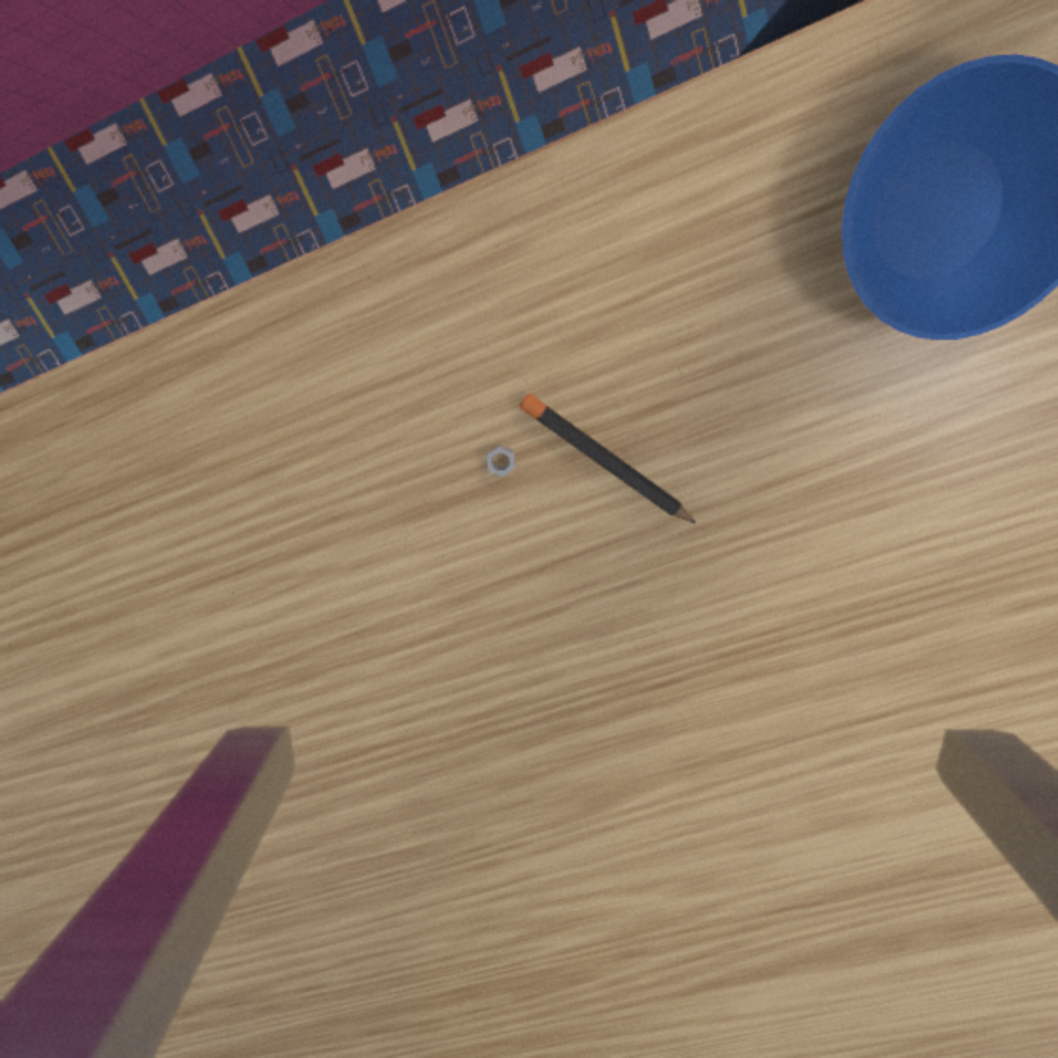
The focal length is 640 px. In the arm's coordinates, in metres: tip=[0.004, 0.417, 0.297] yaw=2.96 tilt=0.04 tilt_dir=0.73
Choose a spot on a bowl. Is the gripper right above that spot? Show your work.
Bowl: pixel (960, 201)
Going straight down, the gripper lands at: (565, 373)
Error right in the image ~ 0.199 m
Error up in the image ~ 0.087 m
Image right, in the arm's axes = (cos(yaw), sin(yaw)) = (cos(2.96), sin(2.96)) = (-0.984, 0.181)
Image up, in the arm's axes = (-sin(yaw), cos(yaw)) = (-0.181, -0.984)
Move = error right * image right + error up * image up = 0.199 * (-0.984, 0.181) + 0.087 * (-0.181, -0.984) = (-0.212, -0.050) m
Target = tip + move = (0.004, 0.417) + (-0.212, -0.050) = (-0.208, 0.367) m
Distance to move = sqrt((-0.212)**2 + (-0.050)**2) = 0.218 m
Lined up (within 0.02 m)? 0.218 >= 0.02, so no
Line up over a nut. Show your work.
Nut: pixel (501, 469)
Going straight down, the gripper lands at: (565, 373)
Error right in the image ~ -0.038 m
Error up in the image ~ -0.056 m
Image right, in the arm's axes = (cos(yaw), sin(yaw)) = (cos(2.96), sin(2.96)) = (-0.984, 0.181)
Image up, in the arm's axes = (-sin(yaw), cos(yaw)) = (-0.181, -0.984)
Move = error right * image right + error up * image up = -0.038 * (-0.984, 0.181) + (-0.056) * (-0.181, -0.984) = (0.048, 0.048) m
Target = tip + move = (0.004, 0.417) + (0.048, 0.048) = (0.052, 0.465) m
Distance to move = sqrt(0.048**2 + 0.048**2) = 0.068 m
Lined up before the move (within 0.02 m)? 0.068 >= 0.02, so no
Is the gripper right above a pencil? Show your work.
Pencil: pixel (603, 458)
Going straight down, the gripper lands at: (565, 373)
Error right in the image ~ 0.023 m
Error up in the image ~ -0.048 m
Image right, in the arm's axes = (cos(yaw), sin(yaw)) = (cos(2.96), sin(2.96)) = (-0.984, 0.181)
Image up, in the arm's axes = (-sin(yaw), cos(yaw)) = (-0.181, -0.984)
Move = error right * image right + error up * image up = 0.023 * (-0.984, 0.181) + (-0.048) * (-0.181, -0.984) = (-0.014, 0.051) m
Target = tip + move = (0.004, 0.417) + (-0.014, 0.051) = (-0.010, 0.468) m
Distance to move = sqrt((-0.014)**2 + 0.051**2) = 0.053 m
Lined up (within 0.02 m)? 0.053 >= 0.02, so no
